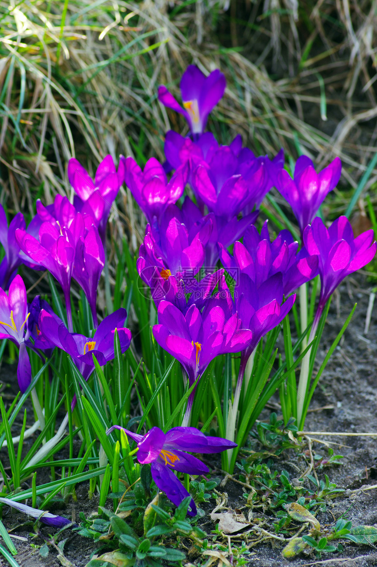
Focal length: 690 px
[request] Estimate the distance that separates point (256, 317) and the purple crocus flower at pixel (200, 334). In m, please.
[reply] 0.034 meters
[request] I'm wondering how far the open crocus bloom at pixel (175, 457) is from the magenta petal at pixel (171, 486). In m, please.
[reply] 0.015 meters
[request] Can you tell how far the crocus petal at pixel (195, 441) is from the camera in m?
[reply] 0.347 meters
[request] Which one's nearer, point (350, 404) or the magenta petal at pixel (171, 486)?
[reply] the magenta petal at pixel (171, 486)
